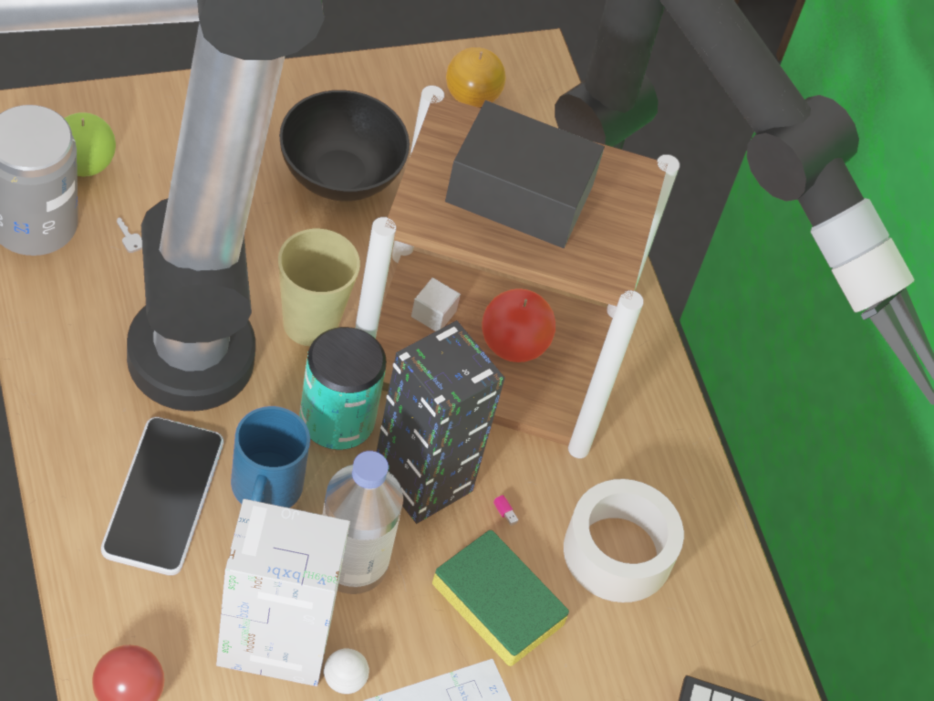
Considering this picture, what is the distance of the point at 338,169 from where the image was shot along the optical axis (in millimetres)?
2183

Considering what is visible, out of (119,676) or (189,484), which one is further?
(189,484)

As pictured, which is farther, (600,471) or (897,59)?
(897,59)

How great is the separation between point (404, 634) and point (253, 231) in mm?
477

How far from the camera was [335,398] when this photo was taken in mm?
1916

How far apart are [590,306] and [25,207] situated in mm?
573

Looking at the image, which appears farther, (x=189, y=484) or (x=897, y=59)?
(x=897, y=59)

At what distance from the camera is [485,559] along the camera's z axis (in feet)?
6.29

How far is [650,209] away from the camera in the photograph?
1887mm

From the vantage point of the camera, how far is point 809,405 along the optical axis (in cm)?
260.3

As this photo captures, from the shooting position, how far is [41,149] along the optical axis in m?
1.97

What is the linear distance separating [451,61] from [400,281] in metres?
0.28

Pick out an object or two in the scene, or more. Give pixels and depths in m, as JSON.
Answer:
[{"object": "block", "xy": [435, 305], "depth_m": 2.047}, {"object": "jar", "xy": [36, 181], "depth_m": 1.972}]

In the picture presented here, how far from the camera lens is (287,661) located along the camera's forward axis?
1820 millimetres

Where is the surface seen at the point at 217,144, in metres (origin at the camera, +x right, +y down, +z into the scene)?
(-0.206, -0.170, 1.706)

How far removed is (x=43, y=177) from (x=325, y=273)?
289 mm

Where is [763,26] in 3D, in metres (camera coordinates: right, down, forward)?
(0.482, -0.524, 3.348)

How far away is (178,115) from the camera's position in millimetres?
2199
